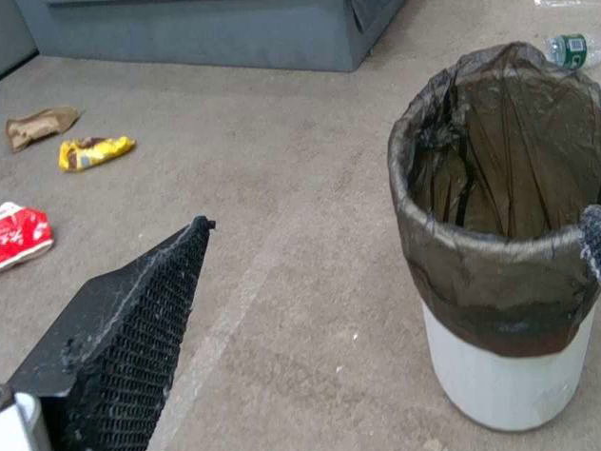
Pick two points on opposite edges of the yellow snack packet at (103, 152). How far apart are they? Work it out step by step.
Actual size ≈ 17.2 cm
Edge pixels: (59, 157), (131, 149)
Size in pixels = √((131 - 59)² + (157 - 149)²) = 72 px
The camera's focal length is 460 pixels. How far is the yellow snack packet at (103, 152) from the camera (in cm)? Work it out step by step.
Depth = focal length · actual size / size in pixels = 460 · 17.2 / 72 = 109.9 cm
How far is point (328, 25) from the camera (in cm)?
110.3
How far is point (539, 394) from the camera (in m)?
0.441
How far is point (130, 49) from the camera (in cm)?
145.5
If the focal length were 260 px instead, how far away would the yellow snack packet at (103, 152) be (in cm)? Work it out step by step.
Depth = focal length · actual size / size in pixels = 260 · 17.2 / 72 = 62.1 cm
